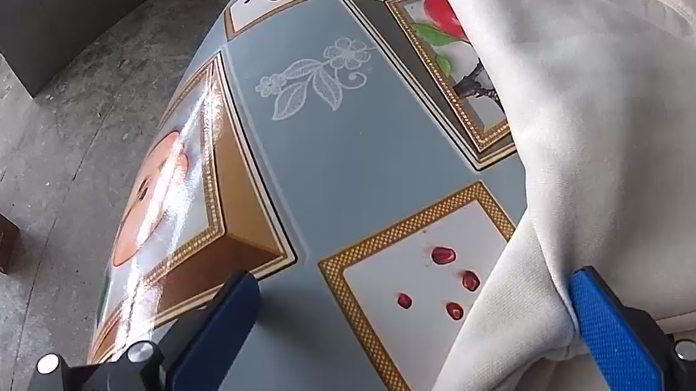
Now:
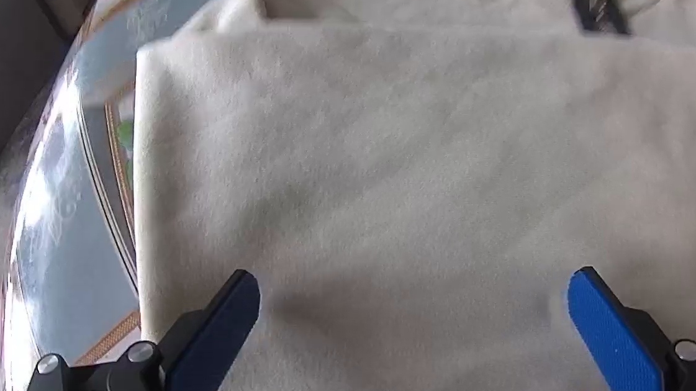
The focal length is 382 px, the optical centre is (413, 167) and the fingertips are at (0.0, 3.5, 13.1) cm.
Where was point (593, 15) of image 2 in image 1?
out of view
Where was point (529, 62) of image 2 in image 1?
out of view
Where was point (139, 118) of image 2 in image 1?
[487, 18]
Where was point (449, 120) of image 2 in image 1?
out of view
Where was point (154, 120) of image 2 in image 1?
[509, 23]
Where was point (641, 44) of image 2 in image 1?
out of view
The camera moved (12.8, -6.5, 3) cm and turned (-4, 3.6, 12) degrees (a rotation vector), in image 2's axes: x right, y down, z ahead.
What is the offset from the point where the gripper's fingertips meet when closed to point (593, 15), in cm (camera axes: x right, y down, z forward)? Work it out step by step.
Match in image 1: out of view, so can't triangulate
Depth ≈ 19.5 cm
Right of the camera ≈ 10.6 cm
Down from the camera ≈ -9.0 cm
From the fingertips = (right, down, depth) − fingertips = (10.6, -9.0, 19.5) − (0.0, 3.5, 13.1) = (10.6, -12.5, 6.4) cm
Between the fingers? no
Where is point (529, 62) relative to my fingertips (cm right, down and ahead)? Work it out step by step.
Match in image 1: out of view, so can't triangulate
Depth ≈ 15.7 cm
Right of the camera ≈ 5.1 cm
Down from the camera ≈ -4.6 cm
From the fingertips = (right, down, depth) − fingertips = (5.1, -4.6, 15.7) − (0.0, 3.5, 13.1) = (5.1, -8.1, 2.6) cm
Between the fingers? no
